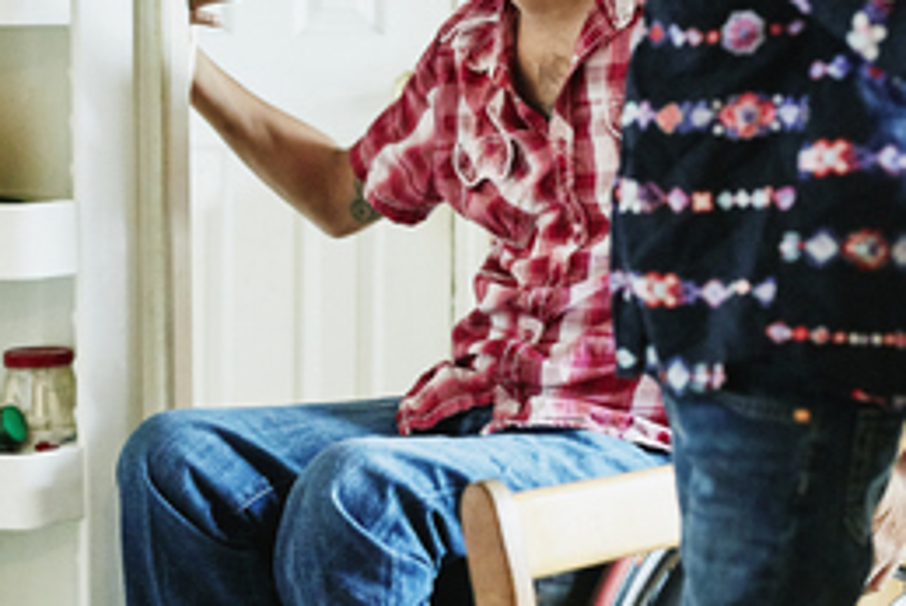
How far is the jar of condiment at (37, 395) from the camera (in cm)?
214.3
